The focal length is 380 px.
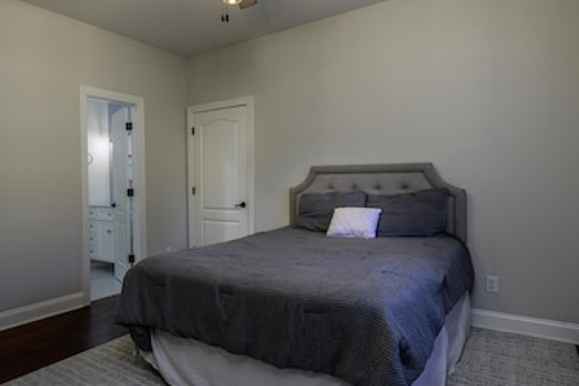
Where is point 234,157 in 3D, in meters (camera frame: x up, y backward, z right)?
(0.41, -4.26, -0.66)

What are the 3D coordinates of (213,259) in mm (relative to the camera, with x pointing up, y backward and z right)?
(-376, -2157, -455)

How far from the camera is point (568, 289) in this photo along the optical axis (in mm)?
2979

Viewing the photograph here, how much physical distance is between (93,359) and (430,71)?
3.33m

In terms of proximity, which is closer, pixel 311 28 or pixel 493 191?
pixel 493 191

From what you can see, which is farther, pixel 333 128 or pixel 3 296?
pixel 333 128

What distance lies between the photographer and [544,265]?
3.04 meters

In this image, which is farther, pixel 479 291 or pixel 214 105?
pixel 214 105

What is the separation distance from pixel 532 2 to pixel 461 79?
0.65 meters

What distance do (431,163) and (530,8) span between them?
1270 mm

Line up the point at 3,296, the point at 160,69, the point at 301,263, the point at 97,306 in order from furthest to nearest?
the point at 160,69 > the point at 97,306 > the point at 3,296 > the point at 301,263

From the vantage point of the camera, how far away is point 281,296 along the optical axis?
1710 mm

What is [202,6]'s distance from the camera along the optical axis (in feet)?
10.6

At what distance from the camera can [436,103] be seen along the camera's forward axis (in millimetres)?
3301

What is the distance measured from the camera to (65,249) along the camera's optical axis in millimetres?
3245

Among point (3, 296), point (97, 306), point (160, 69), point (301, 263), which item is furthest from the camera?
point (160, 69)

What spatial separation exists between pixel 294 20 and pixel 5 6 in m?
2.52

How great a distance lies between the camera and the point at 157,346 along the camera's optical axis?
211 centimetres

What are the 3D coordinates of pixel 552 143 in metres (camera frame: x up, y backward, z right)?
(0.35, -2.98, 1.79)

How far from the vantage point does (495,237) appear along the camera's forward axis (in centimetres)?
316

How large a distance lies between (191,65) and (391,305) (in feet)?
12.9

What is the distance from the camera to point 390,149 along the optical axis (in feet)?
11.4

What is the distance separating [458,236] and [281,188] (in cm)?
166
